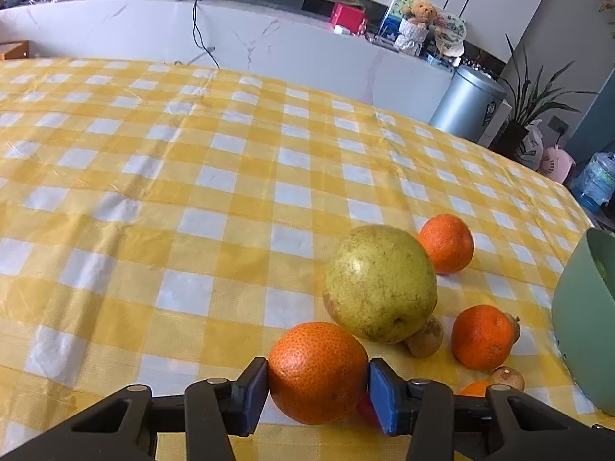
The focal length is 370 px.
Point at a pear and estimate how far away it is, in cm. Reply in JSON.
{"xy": [381, 282], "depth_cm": 18.2}
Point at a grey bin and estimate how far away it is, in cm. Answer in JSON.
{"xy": [471, 99], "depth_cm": 135.9}
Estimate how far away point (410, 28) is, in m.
1.42
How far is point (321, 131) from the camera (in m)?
0.38
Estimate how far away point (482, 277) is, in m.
0.30
